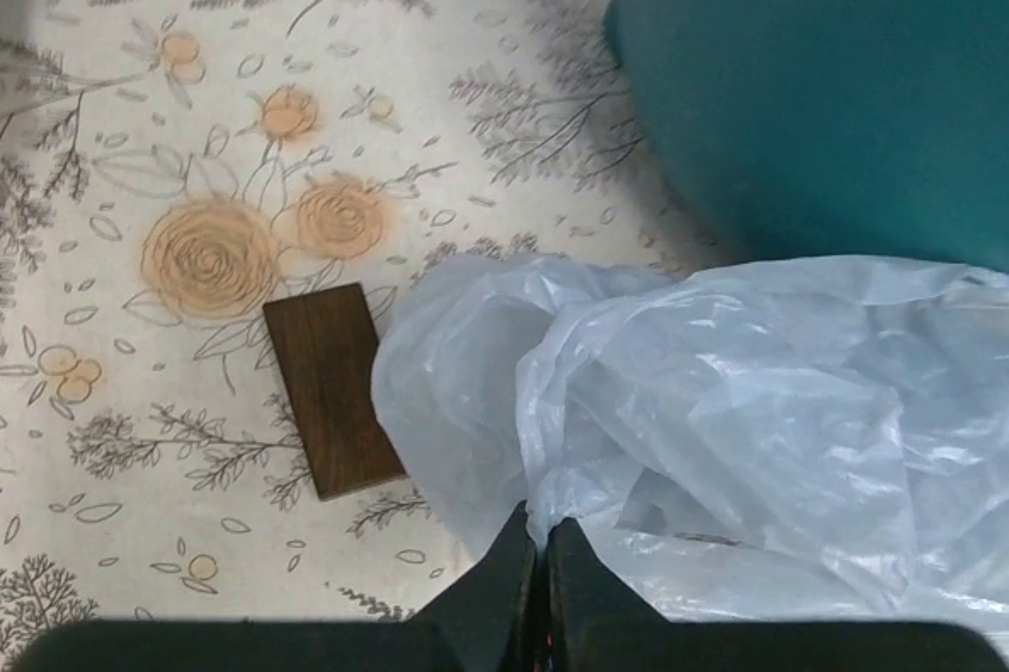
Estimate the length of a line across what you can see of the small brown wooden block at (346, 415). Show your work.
True size ≈ 5.9 cm
Opposite edges: (310, 293), (368, 486)
Size in pixels = √((368 − 310)² + (486 − 293)²) = 202 px
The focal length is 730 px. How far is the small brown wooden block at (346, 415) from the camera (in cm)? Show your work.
Depth = focal length × true size ÷ size in pixels = 730 × 5.9 ÷ 202 = 21.3 cm
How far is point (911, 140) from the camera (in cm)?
16.4
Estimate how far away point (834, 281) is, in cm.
18.5
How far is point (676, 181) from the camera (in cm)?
24.4
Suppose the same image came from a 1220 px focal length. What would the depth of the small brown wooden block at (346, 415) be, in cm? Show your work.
Depth = focal length × true size ÷ size in pixels = 1220 × 5.9 ÷ 202 = 35.6 cm
